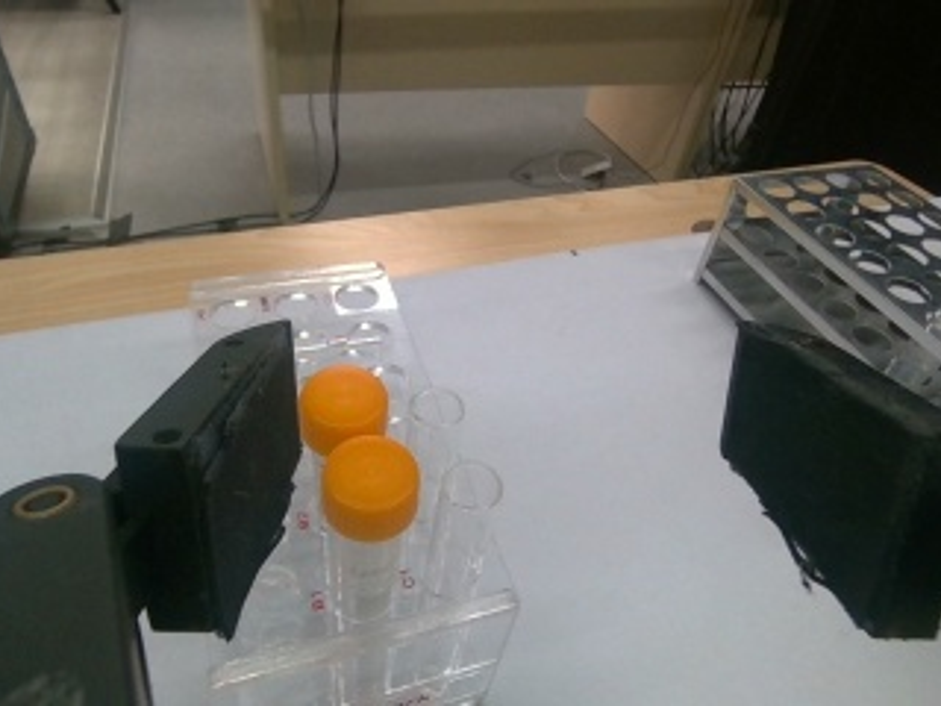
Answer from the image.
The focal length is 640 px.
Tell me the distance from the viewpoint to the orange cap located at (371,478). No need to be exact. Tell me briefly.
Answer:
The estimated depth of the orange cap located at (371,478) from the camera is 13 cm.
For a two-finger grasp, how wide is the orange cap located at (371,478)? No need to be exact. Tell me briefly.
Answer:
The estimated width of the orange cap located at (371,478) is 2 cm.
